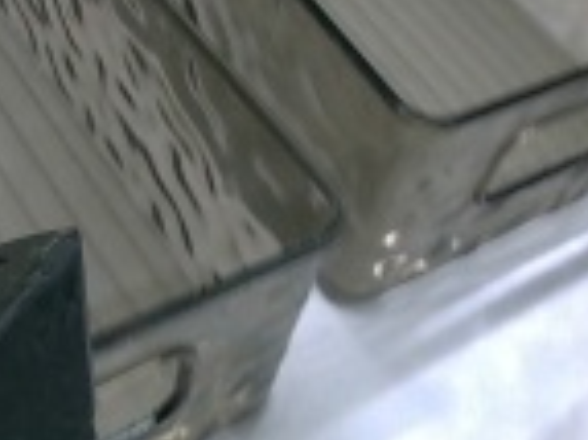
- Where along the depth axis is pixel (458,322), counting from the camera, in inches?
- ~10.0 in
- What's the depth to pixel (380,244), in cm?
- ~22.8 cm
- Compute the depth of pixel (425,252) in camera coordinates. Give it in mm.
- ~246 mm
